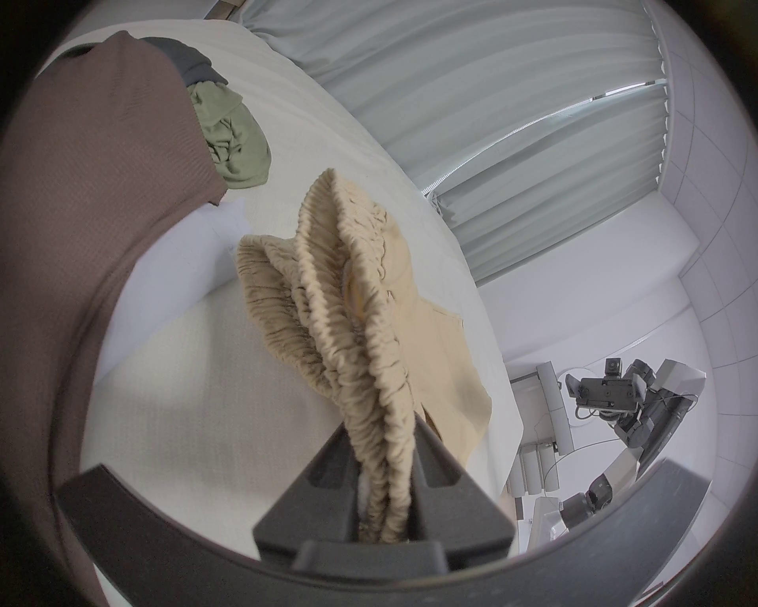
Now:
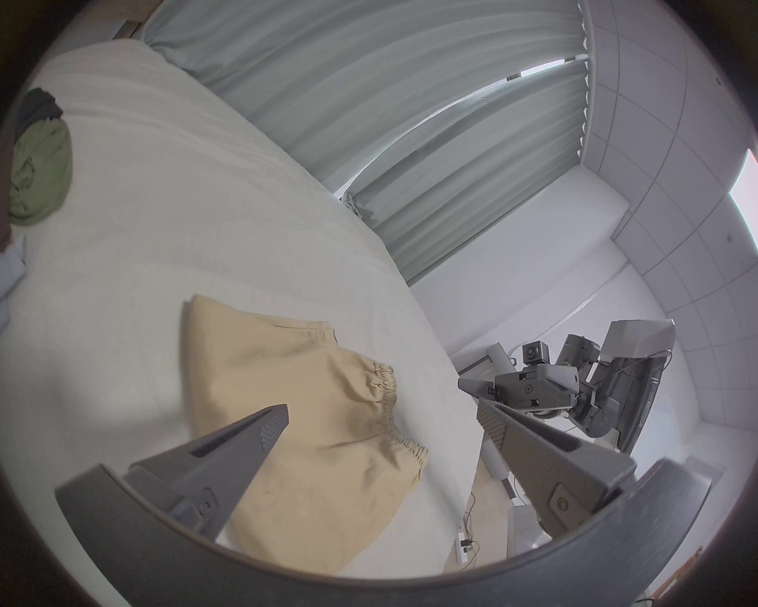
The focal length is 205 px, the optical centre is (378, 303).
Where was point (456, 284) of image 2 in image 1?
[520, 294]
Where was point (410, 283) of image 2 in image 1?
[477, 285]
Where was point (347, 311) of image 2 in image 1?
[449, 305]
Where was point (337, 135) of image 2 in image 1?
[432, 138]
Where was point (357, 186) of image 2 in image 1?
[443, 187]
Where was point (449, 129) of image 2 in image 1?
[536, 143]
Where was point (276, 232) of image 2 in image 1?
[405, 233]
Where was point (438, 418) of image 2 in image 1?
[497, 409]
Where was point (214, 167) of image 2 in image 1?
[356, 168]
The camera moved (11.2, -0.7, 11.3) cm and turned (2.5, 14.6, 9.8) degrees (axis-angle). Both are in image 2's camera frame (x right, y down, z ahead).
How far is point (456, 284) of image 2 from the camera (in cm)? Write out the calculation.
Same point in image 1: (520, 294)
Lens distortion: too large to triangulate
Depth by eye ≈ 208.3 cm
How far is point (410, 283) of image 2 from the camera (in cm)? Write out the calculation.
Same point in image 1: (477, 285)
Lens distortion: small
With the camera's turn undone = (477, 285) rotated by (-2.5, -14.6, -9.8) degrees = (415, 284)
Parallax in x = 415 - 410 = 5 px, too small to triangulate
Depth by eye ≈ 223.0 cm
